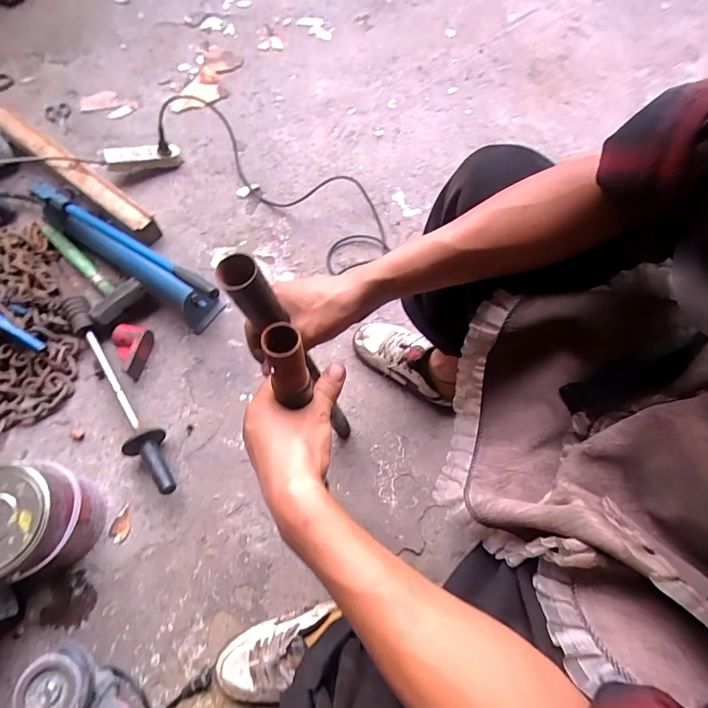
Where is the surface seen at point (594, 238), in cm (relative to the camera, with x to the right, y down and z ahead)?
(20.4, -9.8, 34.1)

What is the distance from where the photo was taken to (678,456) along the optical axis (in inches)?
12.89

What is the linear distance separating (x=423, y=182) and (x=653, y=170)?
0.796m

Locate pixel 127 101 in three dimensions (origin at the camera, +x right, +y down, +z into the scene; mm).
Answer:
(-627, -698, 1113)

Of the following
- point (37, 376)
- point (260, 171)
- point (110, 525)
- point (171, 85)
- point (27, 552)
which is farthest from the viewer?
point (171, 85)

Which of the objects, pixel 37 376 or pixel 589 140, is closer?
pixel 37 376

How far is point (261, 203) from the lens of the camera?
3.273 feet

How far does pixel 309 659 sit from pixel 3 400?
30.40 inches

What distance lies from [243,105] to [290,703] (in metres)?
1.286

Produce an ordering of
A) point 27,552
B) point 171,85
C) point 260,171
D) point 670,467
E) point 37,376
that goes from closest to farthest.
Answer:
1. point 670,467
2. point 27,552
3. point 37,376
4. point 260,171
5. point 171,85

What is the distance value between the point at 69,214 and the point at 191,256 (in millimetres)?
245

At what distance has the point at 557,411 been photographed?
1.311ft

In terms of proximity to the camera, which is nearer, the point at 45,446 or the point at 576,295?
the point at 576,295

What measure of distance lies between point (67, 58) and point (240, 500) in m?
1.382

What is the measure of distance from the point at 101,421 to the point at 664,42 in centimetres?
170.7

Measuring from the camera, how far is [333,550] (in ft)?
0.804

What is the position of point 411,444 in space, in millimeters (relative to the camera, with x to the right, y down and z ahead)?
(113, 178, 786)

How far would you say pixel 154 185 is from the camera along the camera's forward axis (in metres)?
0.994

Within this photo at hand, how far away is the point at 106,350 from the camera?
0.840 metres

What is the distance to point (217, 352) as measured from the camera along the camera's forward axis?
85.7 cm

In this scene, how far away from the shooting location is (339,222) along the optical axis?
3.157 ft

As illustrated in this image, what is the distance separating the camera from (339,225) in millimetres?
959
